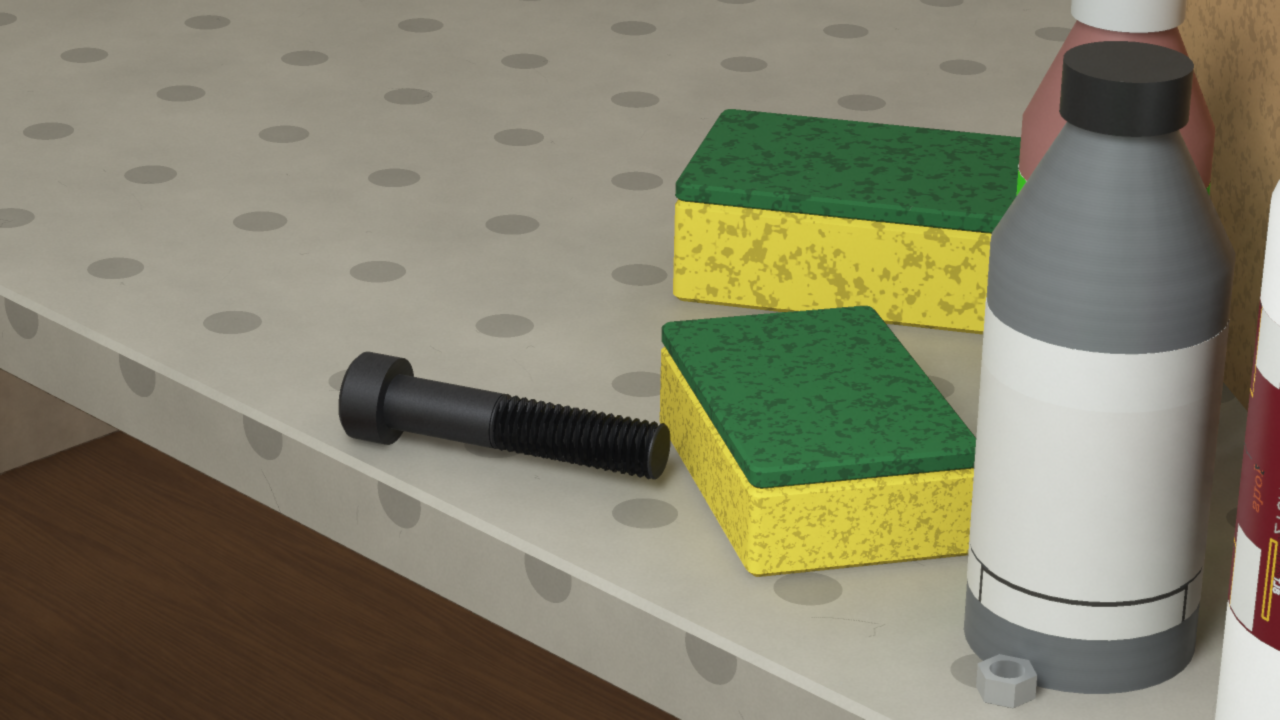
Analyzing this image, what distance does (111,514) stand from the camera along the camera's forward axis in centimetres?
288.9

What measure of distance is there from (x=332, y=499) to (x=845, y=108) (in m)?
0.333

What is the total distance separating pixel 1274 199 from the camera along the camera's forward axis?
677 mm

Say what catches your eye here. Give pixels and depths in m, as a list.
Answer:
- bottle (1101, 388): 0.725 m
- sponge (842, 217): 0.949 m

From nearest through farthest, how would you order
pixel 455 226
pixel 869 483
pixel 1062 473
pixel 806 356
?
pixel 1062 473 < pixel 869 483 < pixel 806 356 < pixel 455 226

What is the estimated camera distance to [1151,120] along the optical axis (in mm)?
712

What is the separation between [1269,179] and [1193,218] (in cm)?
16.7

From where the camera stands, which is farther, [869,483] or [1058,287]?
[869,483]

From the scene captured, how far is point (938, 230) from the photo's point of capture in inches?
37.14

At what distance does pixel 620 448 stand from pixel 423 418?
0.190 feet

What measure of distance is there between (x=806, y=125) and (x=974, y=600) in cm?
27.2

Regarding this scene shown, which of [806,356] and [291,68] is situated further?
[291,68]

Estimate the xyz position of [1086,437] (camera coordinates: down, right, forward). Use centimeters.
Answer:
(1.8, 10.4, 73.0)

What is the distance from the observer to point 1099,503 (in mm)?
737

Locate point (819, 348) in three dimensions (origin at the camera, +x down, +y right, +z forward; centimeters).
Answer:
(-0.3, 5.0, 86.4)

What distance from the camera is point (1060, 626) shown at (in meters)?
0.752

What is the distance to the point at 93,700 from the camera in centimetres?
258.3

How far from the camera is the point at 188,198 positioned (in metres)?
1.046
